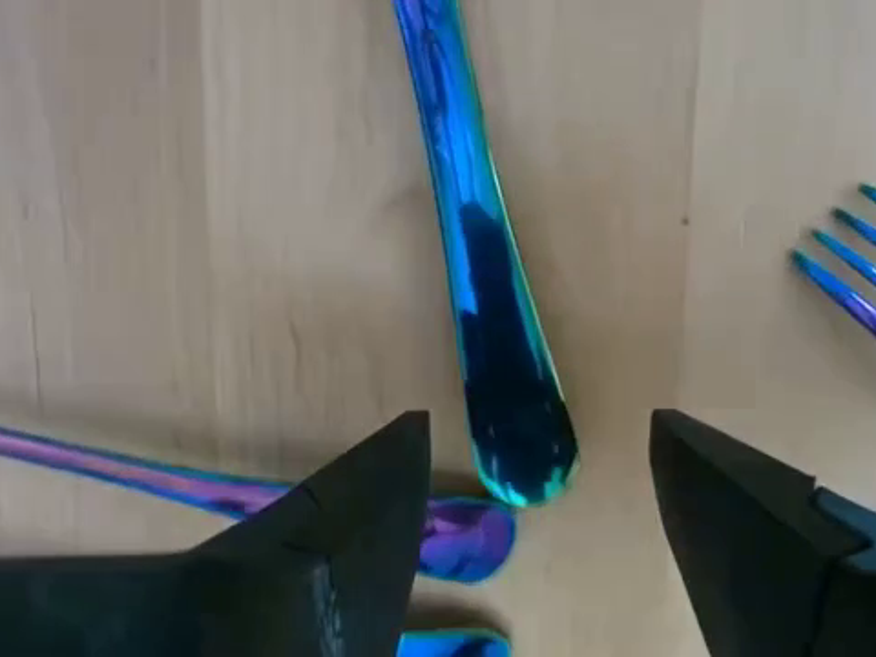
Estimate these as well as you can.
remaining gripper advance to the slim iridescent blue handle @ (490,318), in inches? 0.3 in
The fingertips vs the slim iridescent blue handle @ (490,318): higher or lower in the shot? Lower
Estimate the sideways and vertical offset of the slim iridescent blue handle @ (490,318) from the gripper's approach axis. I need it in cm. Left: 1.2 cm; up: 2.1 cm
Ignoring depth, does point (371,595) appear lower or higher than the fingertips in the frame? Lower
